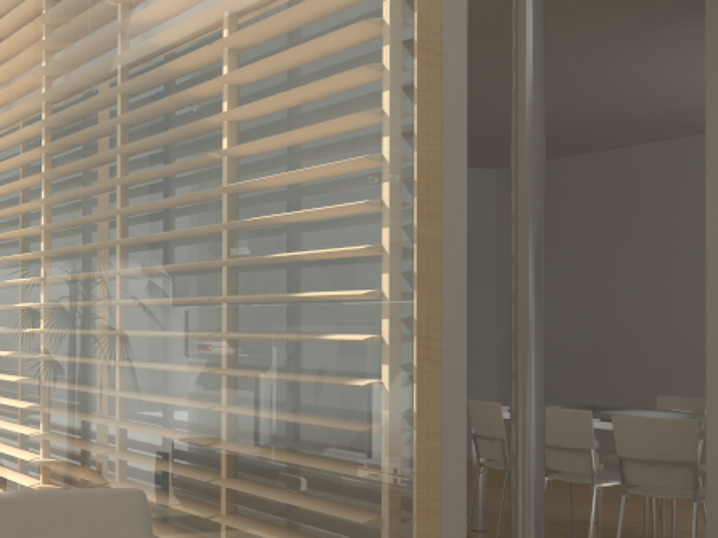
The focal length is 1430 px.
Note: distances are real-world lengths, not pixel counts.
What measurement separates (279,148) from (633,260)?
757 cm

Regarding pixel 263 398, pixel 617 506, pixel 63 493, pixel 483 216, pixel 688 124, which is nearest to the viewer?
pixel 63 493

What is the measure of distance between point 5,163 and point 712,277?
271cm

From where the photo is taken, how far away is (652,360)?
1148cm

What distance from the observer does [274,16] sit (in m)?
4.57

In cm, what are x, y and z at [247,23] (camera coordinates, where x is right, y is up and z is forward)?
(-36, 78, 453)

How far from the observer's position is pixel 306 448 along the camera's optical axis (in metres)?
4.58

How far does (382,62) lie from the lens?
15.6 feet

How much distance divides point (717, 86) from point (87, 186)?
8.17 ft

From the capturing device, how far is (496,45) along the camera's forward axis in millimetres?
7514

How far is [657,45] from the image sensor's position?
24.7ft

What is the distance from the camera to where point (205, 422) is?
4.41 m

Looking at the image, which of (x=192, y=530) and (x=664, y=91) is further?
(x=664, y=91)

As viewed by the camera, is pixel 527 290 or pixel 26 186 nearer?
pixel 26 186

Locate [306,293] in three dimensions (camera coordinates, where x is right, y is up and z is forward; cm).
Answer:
(-17, -8, 460)

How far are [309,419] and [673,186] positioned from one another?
24.0 feet

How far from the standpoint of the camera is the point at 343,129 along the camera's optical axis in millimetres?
4681

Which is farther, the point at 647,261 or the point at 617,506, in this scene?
the point at 647,261

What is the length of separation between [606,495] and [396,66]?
6.41 metres

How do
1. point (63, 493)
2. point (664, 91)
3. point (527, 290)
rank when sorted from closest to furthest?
1. point (63, 493)
2. point (527, 290)
3. point (664, 91)

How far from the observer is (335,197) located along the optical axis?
4.66 m

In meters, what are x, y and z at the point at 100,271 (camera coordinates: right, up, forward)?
(-0.78, -0.01, 4.27)

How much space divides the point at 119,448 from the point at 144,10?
1337 millimetres
